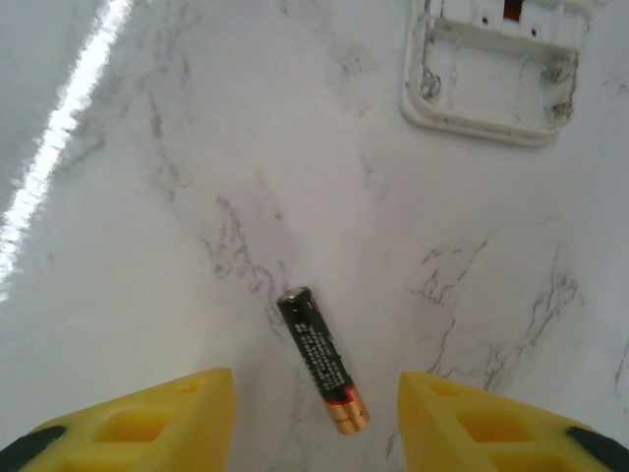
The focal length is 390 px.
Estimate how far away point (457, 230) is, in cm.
12.3
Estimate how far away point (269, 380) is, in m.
0.11
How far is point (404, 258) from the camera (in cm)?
11.9
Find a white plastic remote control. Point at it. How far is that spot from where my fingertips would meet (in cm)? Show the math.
Where the fingertips would meet: pixel (316, 388), depth ≈ 9.3 cm
White plastic remote control: pixel (491, 74), depth ≈ 12.2 cm
Forward = object depth − fingertip depth = 12.2 − 9.3 = 2.9 cm
Right of the fingertips ≈ 5.6 cm
Down from the fingertips ≈ -8.9 cm
Distance = √(forward² + right² + down²) = √(2.9² + 5.6² + (-8.9)²) = 10.9 cm
